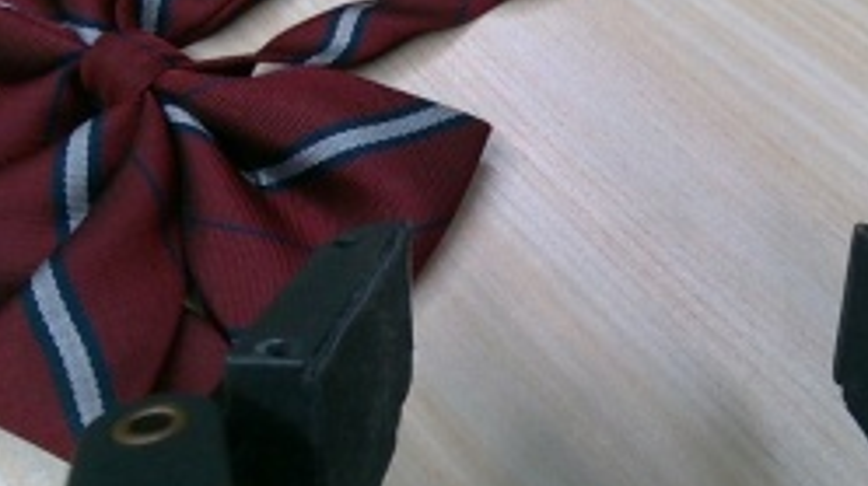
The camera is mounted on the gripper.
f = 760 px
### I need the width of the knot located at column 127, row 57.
0.016 m

